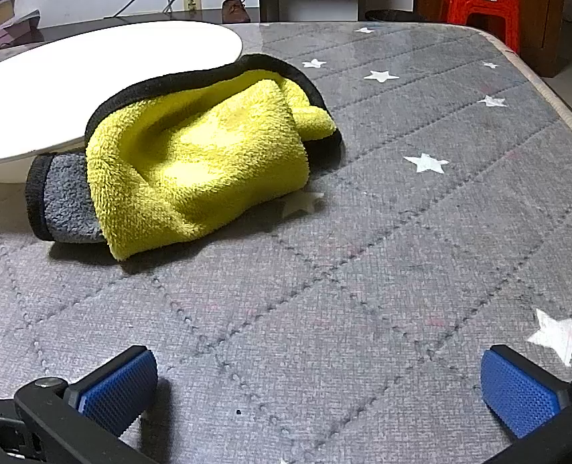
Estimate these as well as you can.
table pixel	(454, 220)
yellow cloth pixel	(200, 153)
